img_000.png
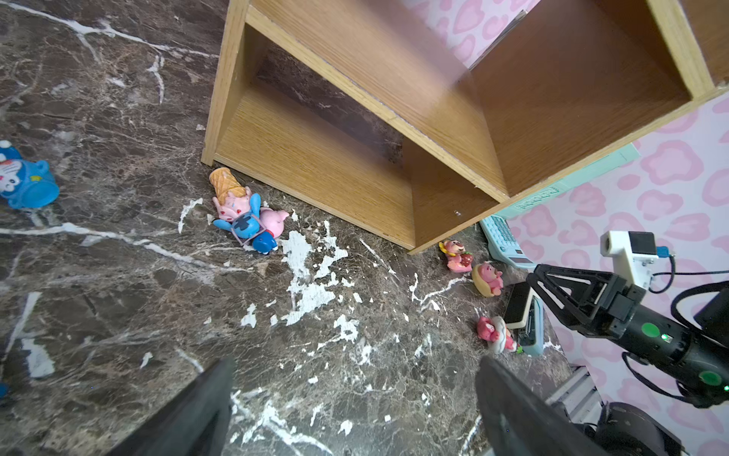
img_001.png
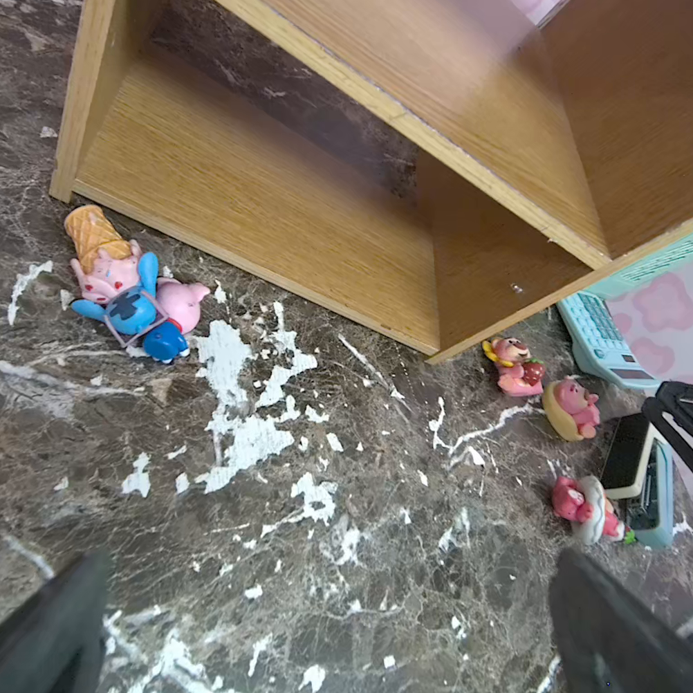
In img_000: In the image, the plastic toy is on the right.
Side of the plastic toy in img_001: right.
